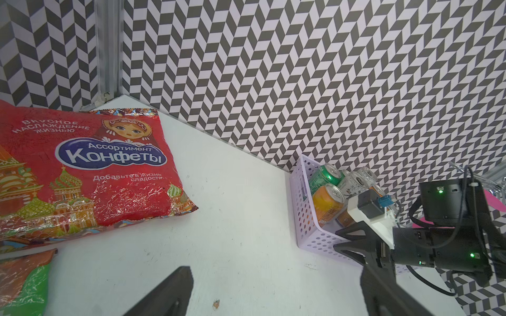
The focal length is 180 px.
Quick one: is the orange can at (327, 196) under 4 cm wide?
No
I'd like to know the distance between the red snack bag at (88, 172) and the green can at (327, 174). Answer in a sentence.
distance from the red snack bag at (88, 172) to the green can at (327, 174) is roughly 47.4 cm
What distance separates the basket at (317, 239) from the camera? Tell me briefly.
The camera depth at the basket at (317, 239) is 37.5 cm.
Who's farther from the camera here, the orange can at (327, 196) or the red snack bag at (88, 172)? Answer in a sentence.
Between the orange can at (327, 196) and the red snack bag at (88, 172), the object deeper in the scene is the orange can.
